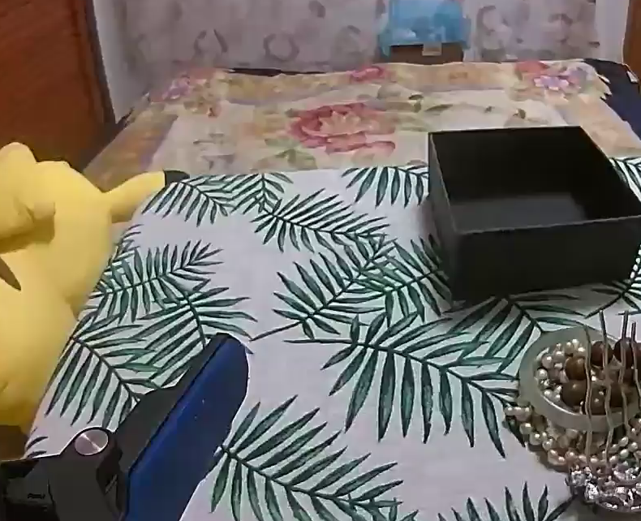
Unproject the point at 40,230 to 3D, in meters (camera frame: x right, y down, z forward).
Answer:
(-0.382, -0.025, 0.599)

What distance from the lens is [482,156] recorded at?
37.2cm

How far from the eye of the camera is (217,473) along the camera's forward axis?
0.242 meters

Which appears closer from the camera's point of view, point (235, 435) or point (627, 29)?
point (235, 435)

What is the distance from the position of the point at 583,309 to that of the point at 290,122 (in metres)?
1.049

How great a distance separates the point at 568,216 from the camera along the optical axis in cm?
35.2

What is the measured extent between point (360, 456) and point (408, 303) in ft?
0.366

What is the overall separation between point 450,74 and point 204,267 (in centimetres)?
121.4

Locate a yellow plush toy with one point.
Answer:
(8, 284)

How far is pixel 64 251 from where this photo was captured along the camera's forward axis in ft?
2.032

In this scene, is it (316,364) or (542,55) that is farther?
(542,55)

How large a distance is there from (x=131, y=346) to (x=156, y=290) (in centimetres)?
5.2

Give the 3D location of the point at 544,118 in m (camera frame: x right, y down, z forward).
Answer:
(0.549, -0.351, 1.111)

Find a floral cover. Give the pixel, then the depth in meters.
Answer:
(369,109), 1.235 meters

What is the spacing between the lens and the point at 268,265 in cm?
36.2

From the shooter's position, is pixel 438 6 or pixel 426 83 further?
pixel 438 6

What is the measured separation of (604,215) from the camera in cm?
32.0

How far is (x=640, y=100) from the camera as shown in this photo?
3.780ft

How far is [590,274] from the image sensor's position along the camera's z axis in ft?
0.957
